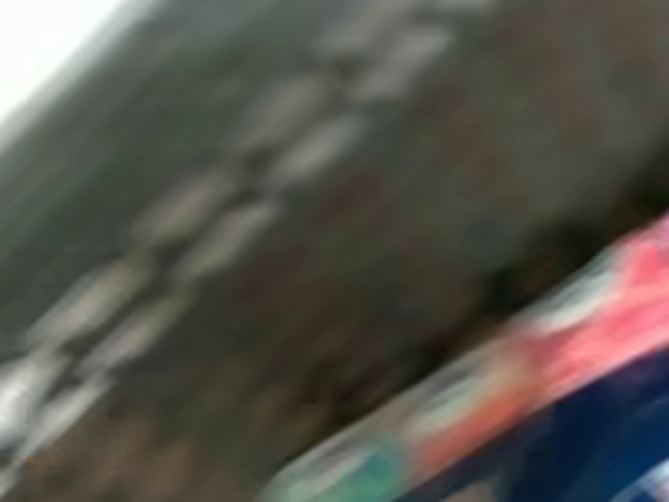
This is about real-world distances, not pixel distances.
Prompt: How long would a straight line from point (50, 355) to point (178, 457) be? Roughly is fine.
Response: roughly 0.06 meters

Prompt: For this image, determine the depth of point (14, 267). Roughly is fine.
Response: roughly 0.29 meters

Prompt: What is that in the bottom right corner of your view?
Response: Something dark blue with a multicoloured edge, too blurry to identify

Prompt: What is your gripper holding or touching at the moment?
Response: I can't tell; no gripper is clearly visible

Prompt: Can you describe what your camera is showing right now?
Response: It's a very blurry, tilted close-up of a dark grey-brown surface with two rows of pale dashes running diagonally, a bright white patch at the top left, and something multicoloured at the bottom right.

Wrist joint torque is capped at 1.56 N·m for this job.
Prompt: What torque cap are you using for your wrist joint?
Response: 1.56 N·m

Prompt: What distance is the point at pixel (273, 178) from the camera at? Roughly is fine.
Response: roughly 0.32 meters

Prompt: What's the depth of point (539, 401) in this frame? Roughly is fine.
Response: roughly 0.33 meters

